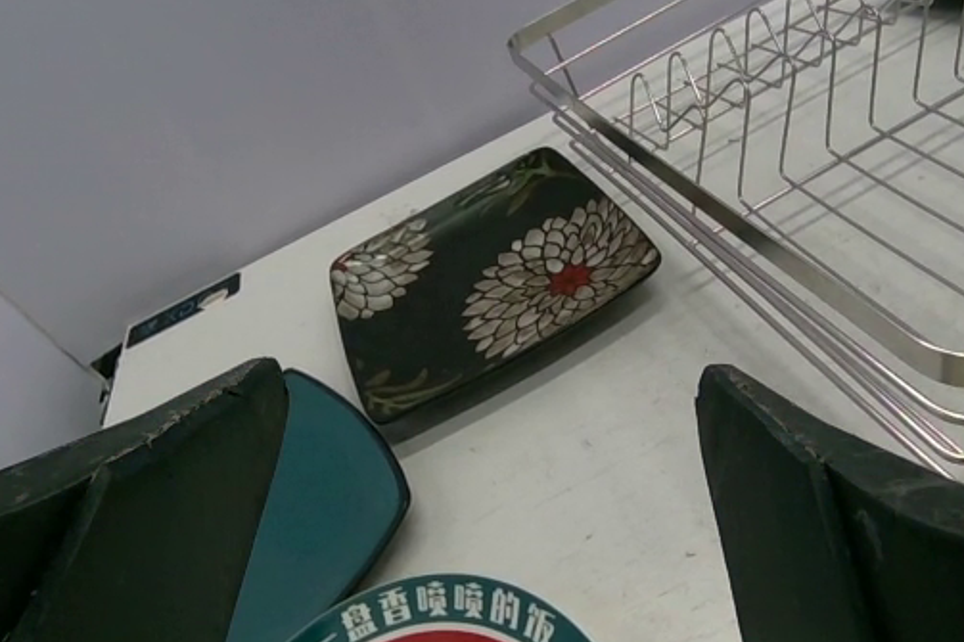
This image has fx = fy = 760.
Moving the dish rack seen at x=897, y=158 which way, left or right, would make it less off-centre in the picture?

left

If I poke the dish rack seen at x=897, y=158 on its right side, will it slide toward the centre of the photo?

yes

